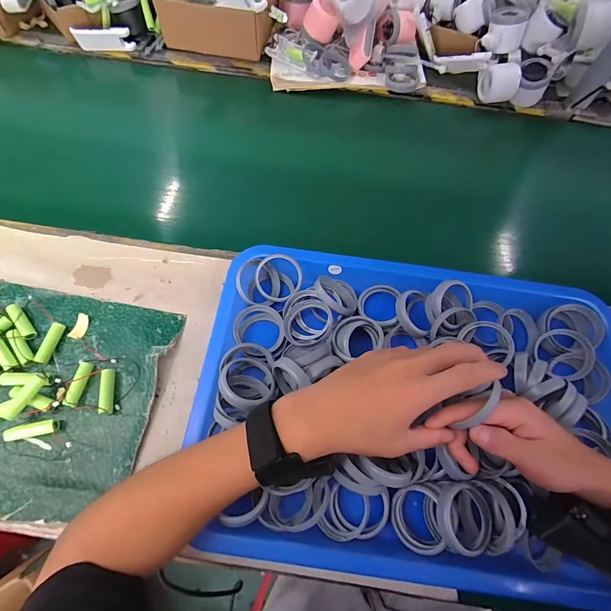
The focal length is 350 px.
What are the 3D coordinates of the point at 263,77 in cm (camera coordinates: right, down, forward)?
(-8.2, -45.0, 68.1)

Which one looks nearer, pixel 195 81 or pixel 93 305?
pixel 93 305

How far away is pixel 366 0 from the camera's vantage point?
0.61 meters

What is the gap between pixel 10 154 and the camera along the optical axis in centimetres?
94.5

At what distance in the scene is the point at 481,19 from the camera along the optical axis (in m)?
0.65

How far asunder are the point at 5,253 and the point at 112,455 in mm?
324

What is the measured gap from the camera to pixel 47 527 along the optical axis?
34.1 centimetres

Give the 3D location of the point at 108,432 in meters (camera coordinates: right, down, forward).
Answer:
(-0.217, 0.139, 0.379)

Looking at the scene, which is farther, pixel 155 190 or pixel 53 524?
pixel 155 190

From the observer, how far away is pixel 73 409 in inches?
15.36

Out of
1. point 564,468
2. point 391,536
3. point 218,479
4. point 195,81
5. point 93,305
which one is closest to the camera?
point 564,468

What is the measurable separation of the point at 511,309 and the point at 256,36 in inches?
25.60

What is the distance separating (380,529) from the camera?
33.3cm

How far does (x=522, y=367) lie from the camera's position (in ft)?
1.24

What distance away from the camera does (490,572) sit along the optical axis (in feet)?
1.03

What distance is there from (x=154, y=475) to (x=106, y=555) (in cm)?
5.9

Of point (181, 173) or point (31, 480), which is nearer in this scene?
point (31, 480)

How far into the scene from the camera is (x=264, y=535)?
0.32m

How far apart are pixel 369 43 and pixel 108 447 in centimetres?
77.1

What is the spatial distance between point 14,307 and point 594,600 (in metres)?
0.68

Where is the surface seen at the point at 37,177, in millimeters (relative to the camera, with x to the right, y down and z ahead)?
(-772, -368, 995)

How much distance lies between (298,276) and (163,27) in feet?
1.98

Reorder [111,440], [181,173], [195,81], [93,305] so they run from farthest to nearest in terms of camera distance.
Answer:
[181,173]
[195,81]
[93,305]
[111,440]
